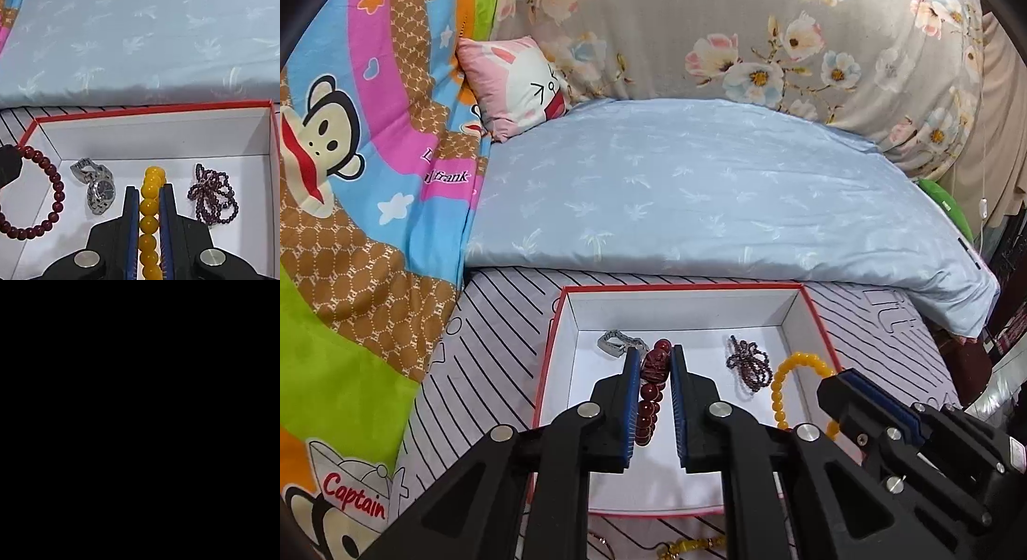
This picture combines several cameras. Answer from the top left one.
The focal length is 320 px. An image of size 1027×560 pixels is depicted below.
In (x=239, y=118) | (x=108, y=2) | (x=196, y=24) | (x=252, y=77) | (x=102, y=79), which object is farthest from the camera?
(x=108, y=2)

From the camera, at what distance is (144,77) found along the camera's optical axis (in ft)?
1.165

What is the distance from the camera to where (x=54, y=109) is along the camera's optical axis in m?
0.418

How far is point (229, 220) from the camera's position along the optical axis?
9.58 inches

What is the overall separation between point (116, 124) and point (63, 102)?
0.134m

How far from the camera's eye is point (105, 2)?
0.550 m

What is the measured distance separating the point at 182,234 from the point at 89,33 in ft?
1.443

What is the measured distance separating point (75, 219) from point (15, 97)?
0.715ft

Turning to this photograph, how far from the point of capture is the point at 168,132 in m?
0.283

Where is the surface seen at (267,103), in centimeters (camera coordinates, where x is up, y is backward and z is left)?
(2.8, -23.7, -10.1)

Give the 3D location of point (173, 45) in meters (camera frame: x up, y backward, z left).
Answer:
(0.119, -0.387, -0.042)

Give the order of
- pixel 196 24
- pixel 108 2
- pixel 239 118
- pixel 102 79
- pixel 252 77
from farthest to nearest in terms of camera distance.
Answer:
pixel 108 2 > pixel 196 24 > pixel 102 79 > pixel 252 77 > pixel 239 118

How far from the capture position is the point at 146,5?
1.621ft

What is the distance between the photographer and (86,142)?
0.318m

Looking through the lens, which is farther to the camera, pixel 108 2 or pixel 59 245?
pixel 108 2

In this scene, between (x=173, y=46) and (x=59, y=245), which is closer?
(x=59, y=245)

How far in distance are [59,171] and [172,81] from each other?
0.157m

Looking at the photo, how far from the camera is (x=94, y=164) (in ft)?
1.042

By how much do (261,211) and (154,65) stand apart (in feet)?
0.685

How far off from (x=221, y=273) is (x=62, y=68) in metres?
0.396

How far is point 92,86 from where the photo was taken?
37.3 centimetres

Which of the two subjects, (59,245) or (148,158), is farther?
(148,158)

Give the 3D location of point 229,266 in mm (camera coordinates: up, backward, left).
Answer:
(-31, -70, -21)
